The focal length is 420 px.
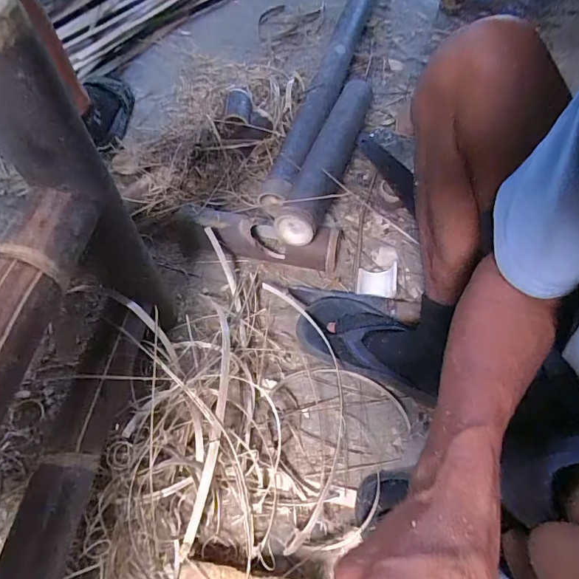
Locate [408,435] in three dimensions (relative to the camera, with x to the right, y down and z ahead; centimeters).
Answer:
(17.6, 21.6, 61.7)

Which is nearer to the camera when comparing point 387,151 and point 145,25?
point 387,151

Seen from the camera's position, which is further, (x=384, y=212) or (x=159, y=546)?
(x=384, y=212)

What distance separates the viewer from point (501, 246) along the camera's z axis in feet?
1.179

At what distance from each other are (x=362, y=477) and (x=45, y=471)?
0.400 m

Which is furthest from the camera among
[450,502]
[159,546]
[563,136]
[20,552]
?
[159,546]

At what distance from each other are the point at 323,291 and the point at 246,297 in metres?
0.137

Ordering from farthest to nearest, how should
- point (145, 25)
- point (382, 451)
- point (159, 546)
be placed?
point (145, 25)
point (382, 451)
point (159, 546)

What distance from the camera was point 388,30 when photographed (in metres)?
1.106

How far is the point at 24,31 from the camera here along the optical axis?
31.3 centimetres

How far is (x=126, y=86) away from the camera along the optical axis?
0.980m

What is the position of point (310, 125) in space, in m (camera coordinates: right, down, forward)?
(0.043, -0.332, 0.840)

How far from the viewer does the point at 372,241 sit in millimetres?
801

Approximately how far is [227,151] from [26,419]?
22.51 inches

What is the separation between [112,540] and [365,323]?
453 millimetres

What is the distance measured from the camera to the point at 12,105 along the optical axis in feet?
1.108

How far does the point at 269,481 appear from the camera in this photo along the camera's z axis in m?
0.592

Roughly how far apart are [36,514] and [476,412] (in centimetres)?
48.5

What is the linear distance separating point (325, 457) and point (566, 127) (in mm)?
503

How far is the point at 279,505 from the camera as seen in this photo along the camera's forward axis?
57.4cm

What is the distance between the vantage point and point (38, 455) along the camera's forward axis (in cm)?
61.1

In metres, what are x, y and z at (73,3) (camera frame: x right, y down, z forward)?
(-0.564, -0.748, 1.091)

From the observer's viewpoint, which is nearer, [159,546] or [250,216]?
[159,546]
